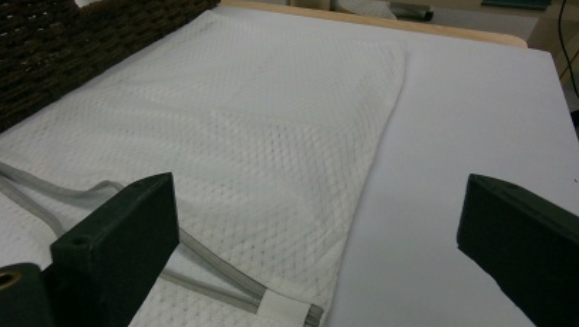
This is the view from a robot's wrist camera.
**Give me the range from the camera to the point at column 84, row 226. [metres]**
0.065 metres

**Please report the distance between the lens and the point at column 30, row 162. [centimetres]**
23.2 centimetres

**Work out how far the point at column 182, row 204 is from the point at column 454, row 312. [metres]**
0.166 metres

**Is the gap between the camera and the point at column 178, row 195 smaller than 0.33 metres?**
Yep

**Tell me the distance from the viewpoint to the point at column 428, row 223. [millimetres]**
188 millimetres

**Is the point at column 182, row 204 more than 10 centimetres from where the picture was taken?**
Yep

